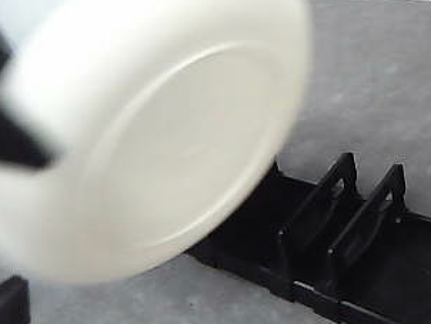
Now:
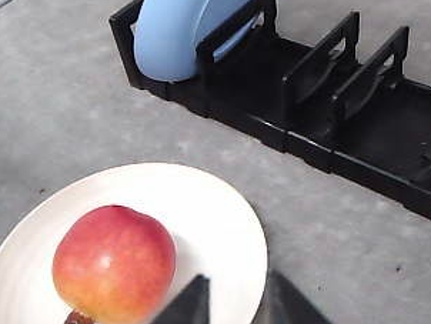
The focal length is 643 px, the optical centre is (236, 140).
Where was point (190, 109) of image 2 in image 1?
[200, 259]
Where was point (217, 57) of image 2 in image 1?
hidden
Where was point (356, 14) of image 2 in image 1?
[349, 155]
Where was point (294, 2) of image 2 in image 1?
[297, 133]
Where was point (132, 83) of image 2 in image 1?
hidden
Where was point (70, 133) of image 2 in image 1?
[86, 296]
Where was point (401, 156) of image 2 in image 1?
[412, 299]
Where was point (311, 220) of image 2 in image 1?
out of view
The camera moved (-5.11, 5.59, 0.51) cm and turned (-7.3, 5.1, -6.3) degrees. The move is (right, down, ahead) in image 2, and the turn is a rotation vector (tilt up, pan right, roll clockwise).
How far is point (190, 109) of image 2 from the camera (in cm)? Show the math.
In image 1: (200, 259)
Lens distortion: small
With the camera's turn undone = (200, 259) rotated by (7.3, -5.1, 6.3) degrees = (135, 169)
Parallax in y = 169 - 109 = 60 px
Pixels from centre = 169 - 140 = 29 px
Depth = (focal length · move down - pixels from centre · move ahead) / parallax = (643 · 5.59 - 29 · 0.51) / 60 = (3594.37 - 14.79) / 60 = 3579.58 / 60 = 59.7 cm
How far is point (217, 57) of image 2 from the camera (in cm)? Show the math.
In image 1: hidden, so can't triangulate
Depth by eye ≈ 56.5 cm
